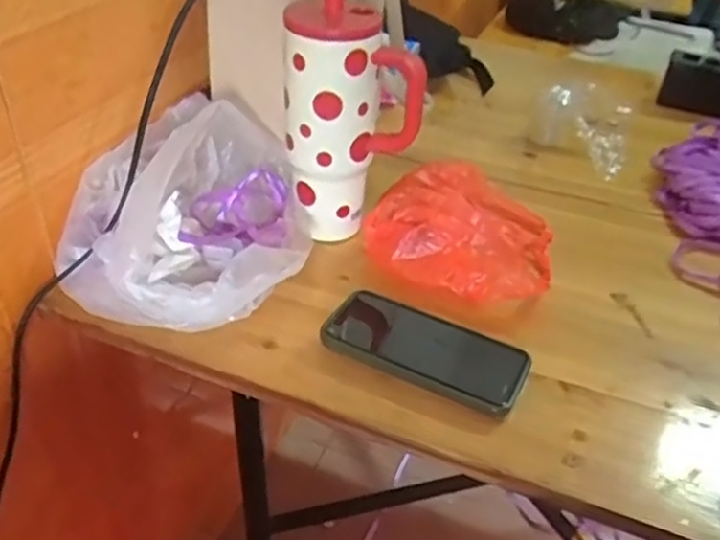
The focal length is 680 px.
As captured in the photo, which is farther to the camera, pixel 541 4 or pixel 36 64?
pixel 541 4

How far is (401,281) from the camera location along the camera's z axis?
62.9cm

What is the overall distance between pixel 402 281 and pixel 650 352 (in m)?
0.222

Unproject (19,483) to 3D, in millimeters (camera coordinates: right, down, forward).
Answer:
(-342, 215, 686)

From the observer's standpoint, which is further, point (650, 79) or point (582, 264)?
point (650, 79)

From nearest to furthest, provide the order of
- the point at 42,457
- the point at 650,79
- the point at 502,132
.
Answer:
1. the point at 42,457
2. the point at 502,132
3. the point at 650,79

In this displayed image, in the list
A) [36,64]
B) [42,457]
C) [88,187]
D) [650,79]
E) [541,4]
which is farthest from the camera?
[541,4]

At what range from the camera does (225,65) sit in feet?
2.373

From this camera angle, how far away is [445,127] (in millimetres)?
874

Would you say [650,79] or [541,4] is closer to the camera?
[650,79]

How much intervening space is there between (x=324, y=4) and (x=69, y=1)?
0.222m

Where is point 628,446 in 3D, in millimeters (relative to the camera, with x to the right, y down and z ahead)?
(199, 131, 506)

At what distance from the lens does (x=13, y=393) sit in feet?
2.038

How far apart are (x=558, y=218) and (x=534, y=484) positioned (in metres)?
0.346

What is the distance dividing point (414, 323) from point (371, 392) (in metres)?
0.086

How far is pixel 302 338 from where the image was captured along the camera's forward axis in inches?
22.88

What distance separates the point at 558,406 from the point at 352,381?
0.535 feet

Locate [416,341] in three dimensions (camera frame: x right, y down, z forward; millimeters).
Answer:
(50, 63, 604)

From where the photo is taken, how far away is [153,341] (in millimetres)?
568

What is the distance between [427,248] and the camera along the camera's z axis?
0.630m

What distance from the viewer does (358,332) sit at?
733 mm

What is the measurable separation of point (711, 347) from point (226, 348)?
421 mm

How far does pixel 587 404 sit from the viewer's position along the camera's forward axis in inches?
20.93
